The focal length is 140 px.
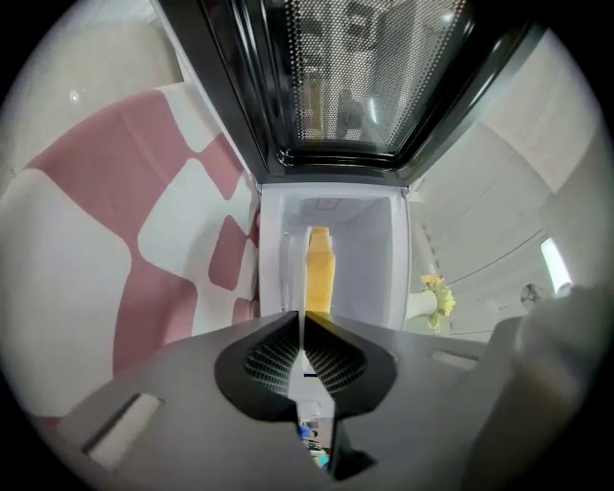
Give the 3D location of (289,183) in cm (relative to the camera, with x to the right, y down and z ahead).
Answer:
(-2.4, -8.8, 20.7)

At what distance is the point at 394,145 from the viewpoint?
0.134 meters

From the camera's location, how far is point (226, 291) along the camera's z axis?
0.149 meters

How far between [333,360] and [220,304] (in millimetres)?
124

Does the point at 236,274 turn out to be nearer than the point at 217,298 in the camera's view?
No

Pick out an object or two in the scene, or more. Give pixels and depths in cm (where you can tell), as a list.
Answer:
- open door [356, 87]
- bread [318, 273]: 11.4 cm

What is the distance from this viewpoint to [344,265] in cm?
44.3

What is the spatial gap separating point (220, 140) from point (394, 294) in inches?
12.09

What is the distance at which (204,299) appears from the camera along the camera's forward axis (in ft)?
0.362

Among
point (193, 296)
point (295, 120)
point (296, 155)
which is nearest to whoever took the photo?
point (193, 296)

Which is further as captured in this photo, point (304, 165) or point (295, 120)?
point (304, 165)

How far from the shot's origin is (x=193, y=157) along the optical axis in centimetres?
8.9

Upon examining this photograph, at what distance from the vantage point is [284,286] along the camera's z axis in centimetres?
22.1

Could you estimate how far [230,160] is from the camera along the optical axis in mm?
145

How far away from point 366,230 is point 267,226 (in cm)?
22.1

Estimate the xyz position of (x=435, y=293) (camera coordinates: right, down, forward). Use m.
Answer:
(0.413, 0.165, 0.356)

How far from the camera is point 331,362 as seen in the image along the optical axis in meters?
0.073

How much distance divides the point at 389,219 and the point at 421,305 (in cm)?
34.0
